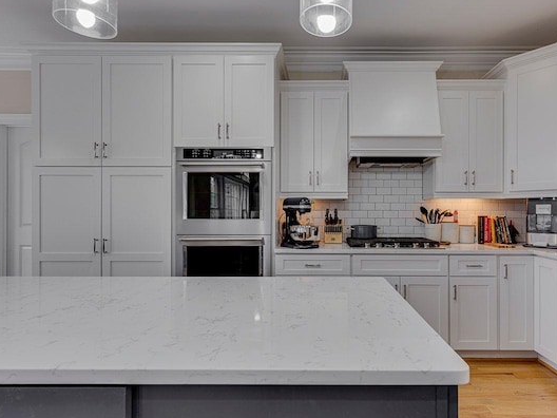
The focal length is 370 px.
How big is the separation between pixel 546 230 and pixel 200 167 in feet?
9.14

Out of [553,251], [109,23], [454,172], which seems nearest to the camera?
[109,23]

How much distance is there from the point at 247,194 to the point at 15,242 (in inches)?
101

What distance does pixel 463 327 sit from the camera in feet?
9.44

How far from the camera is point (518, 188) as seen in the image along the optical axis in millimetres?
2993

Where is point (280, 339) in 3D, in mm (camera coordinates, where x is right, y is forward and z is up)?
(4, 880, -310)

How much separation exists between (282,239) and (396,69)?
1.75m

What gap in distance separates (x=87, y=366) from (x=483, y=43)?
3861 millimetres

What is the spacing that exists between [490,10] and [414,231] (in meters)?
1.88

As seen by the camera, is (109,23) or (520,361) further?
(520,361)

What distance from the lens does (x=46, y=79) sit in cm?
294

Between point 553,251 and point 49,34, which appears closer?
point 553,251

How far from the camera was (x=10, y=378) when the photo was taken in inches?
28.9

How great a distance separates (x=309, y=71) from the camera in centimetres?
363

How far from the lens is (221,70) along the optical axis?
2910 millimetres

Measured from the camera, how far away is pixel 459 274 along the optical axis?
2.87m

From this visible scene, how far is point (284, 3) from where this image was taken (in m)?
2.75

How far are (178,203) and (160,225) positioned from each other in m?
0.22

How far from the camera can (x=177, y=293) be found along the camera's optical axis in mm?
1372

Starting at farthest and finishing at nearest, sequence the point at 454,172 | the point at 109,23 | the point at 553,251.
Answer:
the point at 454,172 → the point at 553,251 → the point at 109,23

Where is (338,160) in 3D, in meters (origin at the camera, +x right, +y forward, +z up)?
(0.52, 3.25, 0.42)

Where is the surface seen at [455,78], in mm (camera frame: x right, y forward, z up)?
(1734, 3610, 1276)

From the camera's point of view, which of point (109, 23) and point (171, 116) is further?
point (171, 116)
